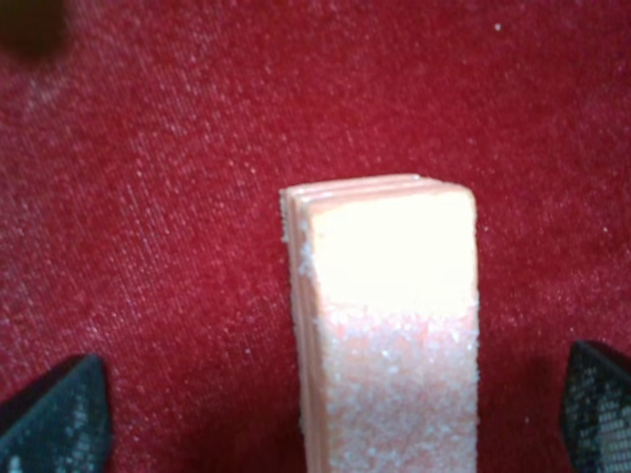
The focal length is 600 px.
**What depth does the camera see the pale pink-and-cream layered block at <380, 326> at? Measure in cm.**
9.9

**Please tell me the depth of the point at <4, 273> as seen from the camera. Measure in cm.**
11.5

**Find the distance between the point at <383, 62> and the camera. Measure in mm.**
119

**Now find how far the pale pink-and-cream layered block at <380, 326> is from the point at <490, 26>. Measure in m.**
0.066

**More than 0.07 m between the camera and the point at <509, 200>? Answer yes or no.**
yes

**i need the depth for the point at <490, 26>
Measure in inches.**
4.8

